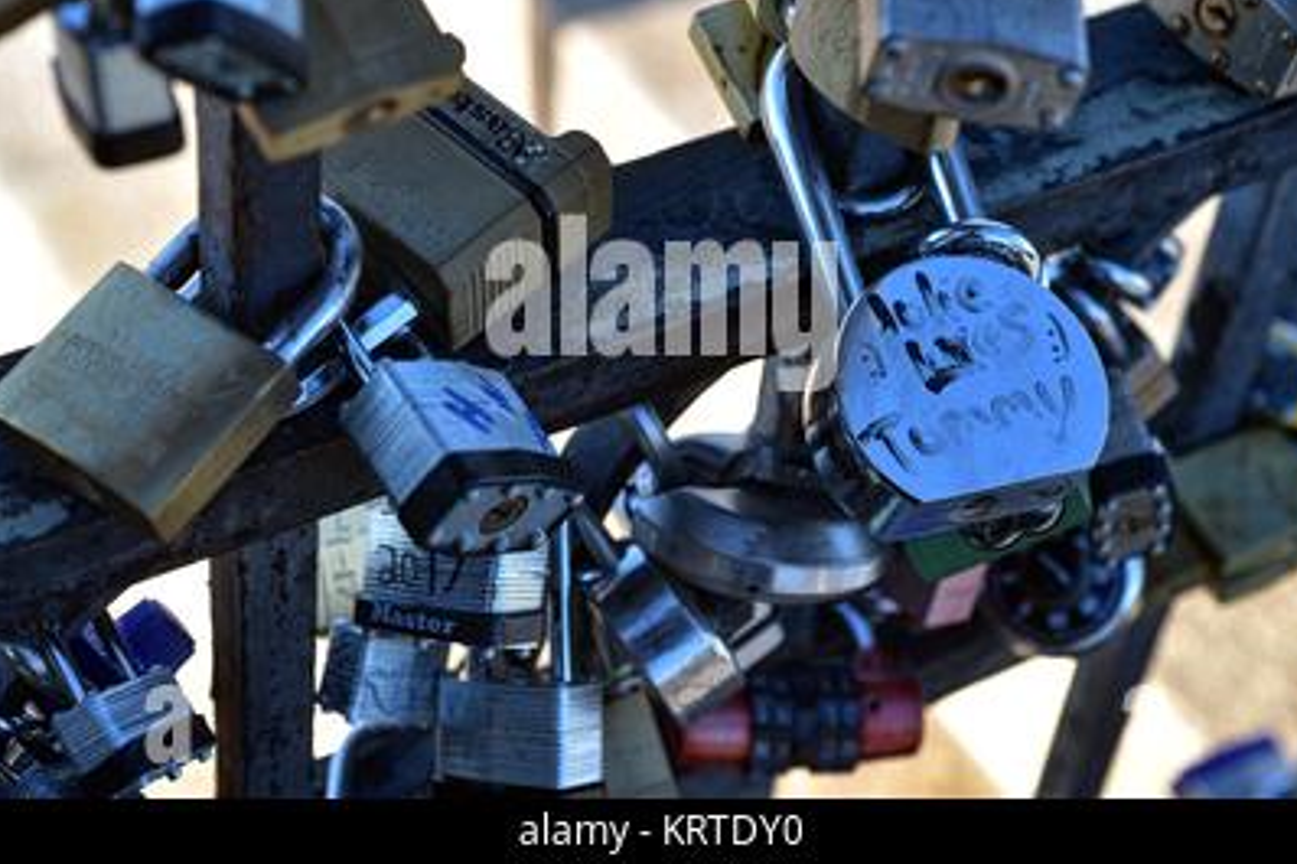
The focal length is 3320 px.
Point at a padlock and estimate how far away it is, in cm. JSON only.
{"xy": [164, 386], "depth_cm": 56.4}
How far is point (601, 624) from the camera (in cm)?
68.0
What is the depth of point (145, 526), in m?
0.559
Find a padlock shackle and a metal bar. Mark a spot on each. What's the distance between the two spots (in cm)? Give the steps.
Padlock shackle: pixel (806, 180), depth ≈ 63.0 cm
Metal bar: pixel (285, 562), depth ≈ 63.5 cm
Gap in the image plane ≈ 12.3 cm
Depth gap = 63.5 - 63.0 = 0.5 cm
Distance = √(gap in the image plane² + depth gap²) = √(12.3² + 0.5²) = 12.3 cm
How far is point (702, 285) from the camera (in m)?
0.626
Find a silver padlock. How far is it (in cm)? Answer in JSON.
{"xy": [943, 21], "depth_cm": 53.2}
